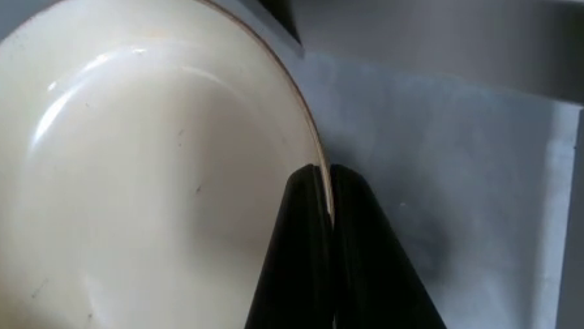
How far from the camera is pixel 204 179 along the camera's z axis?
15.2 centimetres

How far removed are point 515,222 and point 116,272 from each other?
660 millimetres

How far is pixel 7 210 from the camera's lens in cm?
15.8

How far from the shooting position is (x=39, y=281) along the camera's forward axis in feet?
0.515

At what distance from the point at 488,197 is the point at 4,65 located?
67.9cm

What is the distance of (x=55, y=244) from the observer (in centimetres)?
16.1

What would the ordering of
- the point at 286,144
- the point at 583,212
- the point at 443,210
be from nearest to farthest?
1. the point at 286,144
2. the point at 583,212
3. the point at 443,210

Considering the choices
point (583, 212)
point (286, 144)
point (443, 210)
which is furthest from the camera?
point (443, 210)

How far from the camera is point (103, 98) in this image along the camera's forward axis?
0.160 metres

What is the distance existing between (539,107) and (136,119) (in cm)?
67.8

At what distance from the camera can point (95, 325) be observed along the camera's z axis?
6.07 inches

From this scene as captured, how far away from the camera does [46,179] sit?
0.163m

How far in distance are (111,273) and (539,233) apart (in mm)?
674

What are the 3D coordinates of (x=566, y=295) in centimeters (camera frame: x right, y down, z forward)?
(34.7, 16.6, 52.2)

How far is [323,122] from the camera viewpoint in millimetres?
767

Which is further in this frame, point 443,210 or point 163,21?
point 443,210

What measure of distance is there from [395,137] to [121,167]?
616mm

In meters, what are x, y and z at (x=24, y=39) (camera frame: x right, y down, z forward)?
(-0.090, -0.042, 0.146)

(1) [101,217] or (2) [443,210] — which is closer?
(1) [101,217]

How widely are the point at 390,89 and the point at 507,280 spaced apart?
0.365 m

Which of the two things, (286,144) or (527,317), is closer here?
(286,144)

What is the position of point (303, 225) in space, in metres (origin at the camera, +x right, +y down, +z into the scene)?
(0.003, 0.015, 0.103)

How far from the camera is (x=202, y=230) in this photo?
0.152 metres
